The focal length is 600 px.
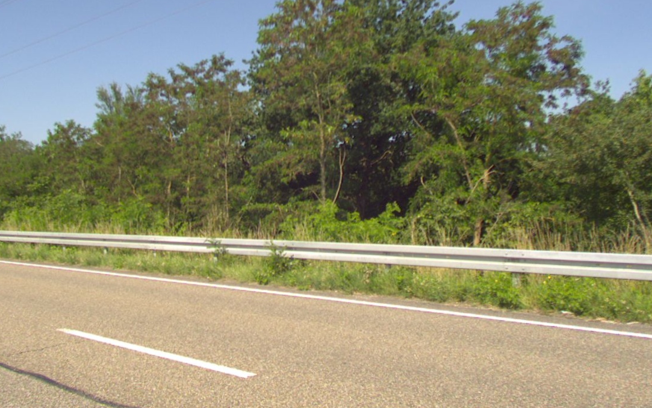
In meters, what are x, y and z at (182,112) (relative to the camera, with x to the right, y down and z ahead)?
(-6.23, -3.85, 25.42)

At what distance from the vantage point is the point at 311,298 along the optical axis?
940cm

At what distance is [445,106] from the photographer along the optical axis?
23146 millimetres

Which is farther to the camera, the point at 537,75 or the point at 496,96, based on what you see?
the point at 537,75

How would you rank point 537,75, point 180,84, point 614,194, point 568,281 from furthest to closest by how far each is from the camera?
point 180,84, point 537,75, point 614,194, point 568,281

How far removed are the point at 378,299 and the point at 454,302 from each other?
45.2 inches

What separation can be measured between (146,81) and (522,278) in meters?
22.2

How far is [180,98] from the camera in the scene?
2763cm

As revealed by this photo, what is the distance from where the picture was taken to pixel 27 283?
11.3 metres

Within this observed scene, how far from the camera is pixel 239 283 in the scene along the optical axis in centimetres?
1113

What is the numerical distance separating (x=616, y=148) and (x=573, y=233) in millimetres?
5585

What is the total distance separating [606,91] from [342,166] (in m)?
14.7

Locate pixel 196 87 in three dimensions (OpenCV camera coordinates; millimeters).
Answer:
(-5692, -5004, 25819)

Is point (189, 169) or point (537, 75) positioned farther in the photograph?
point (189, 169)

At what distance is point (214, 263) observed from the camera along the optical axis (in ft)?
39.0

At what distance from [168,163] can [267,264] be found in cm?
2247

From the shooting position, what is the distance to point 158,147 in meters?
33.5

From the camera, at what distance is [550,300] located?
826 centimetres

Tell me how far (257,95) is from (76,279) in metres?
15.1

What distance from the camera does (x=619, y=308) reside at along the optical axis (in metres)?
7.79

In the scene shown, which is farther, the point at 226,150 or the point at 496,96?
the point at 226,150

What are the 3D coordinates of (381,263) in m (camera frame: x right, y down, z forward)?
(0.87, 0.91, 9.87)

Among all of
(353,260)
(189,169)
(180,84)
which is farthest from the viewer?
(180,84)
